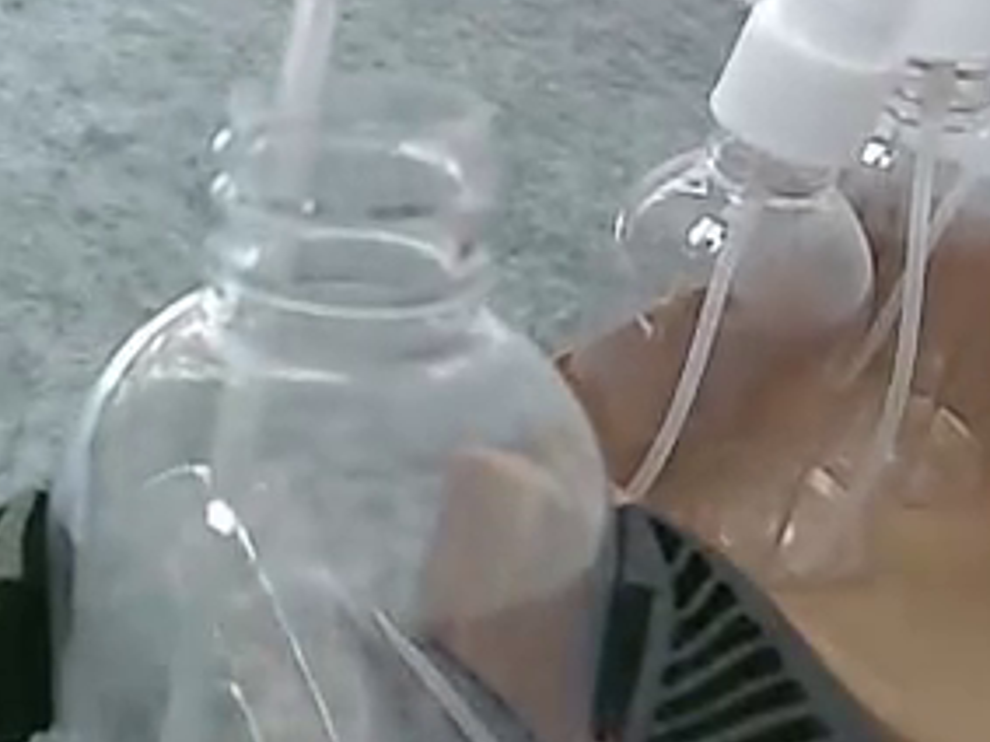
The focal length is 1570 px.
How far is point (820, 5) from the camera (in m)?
0.231
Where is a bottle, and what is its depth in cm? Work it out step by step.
Pixel: (334, 540)
Opposite edges: (56, 559), (605, 583)
Span in the image = √((605 − 56)² + (583 − 559)²) = 550 px
Actual span ≈ 4.2 cm
Depth = focal length × actual span ÷ span in the image = 1570 × 4.2 ÷ 550 = 12.0 cm
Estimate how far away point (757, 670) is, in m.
0.104
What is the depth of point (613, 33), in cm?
54.3
